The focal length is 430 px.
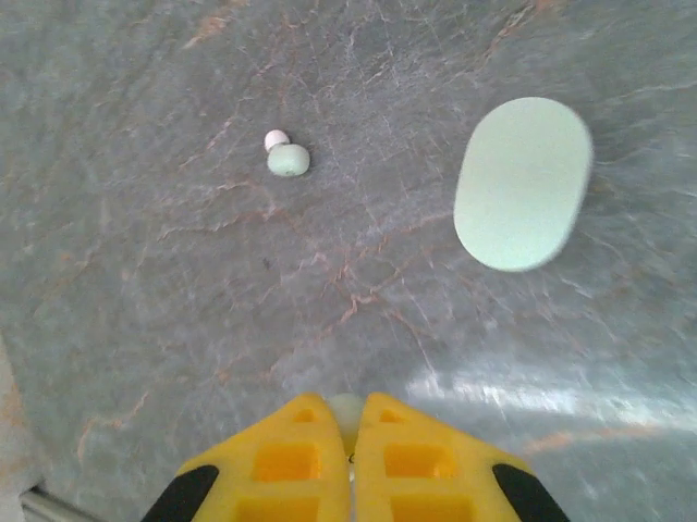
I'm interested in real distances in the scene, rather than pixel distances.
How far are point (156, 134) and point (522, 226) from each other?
22.3 centimetres

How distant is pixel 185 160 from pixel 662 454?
273 millimetres

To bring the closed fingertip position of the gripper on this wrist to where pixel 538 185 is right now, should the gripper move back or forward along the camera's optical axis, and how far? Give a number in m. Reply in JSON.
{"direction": "forward", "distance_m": 0.047}

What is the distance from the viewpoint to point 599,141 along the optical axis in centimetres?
15.0

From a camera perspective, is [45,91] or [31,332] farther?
[31,332]

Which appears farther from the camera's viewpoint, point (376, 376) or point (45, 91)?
point (45, 91)

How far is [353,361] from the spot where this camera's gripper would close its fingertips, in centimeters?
13.4

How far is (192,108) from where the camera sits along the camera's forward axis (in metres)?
0.241

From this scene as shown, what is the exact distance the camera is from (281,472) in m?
0.073

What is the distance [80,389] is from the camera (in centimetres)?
38.8

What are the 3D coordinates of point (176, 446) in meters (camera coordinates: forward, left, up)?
(0.329, 0.137, -0.148)

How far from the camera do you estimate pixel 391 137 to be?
0.614 ft

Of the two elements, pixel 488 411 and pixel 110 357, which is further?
pixel 110 357

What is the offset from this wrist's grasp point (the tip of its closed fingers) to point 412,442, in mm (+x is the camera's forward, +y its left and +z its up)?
(-23, -9, 4)

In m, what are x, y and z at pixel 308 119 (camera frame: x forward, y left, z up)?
(0.205, 0.021, 0.067)

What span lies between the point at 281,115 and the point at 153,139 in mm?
102

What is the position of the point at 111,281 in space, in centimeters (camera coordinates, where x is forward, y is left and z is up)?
(32.2, 18.4, -1.8)

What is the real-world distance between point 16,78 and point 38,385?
29.6 cm

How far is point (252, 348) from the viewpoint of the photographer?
0.858ft

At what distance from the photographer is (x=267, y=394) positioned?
0.264 meters

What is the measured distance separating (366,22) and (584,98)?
0.094m

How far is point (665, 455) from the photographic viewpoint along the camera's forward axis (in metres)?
0.162

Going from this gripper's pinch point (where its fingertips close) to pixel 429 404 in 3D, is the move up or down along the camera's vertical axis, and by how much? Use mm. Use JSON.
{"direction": "down", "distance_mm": 37}

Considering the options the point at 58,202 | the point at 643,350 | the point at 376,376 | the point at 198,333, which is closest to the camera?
the point at 643,350

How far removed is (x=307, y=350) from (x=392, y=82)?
14.6cm

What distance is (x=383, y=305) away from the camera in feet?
0.684

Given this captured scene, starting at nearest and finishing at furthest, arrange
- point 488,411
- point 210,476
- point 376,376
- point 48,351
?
point 210,476, point 488,411, point 376,376, point 48,351
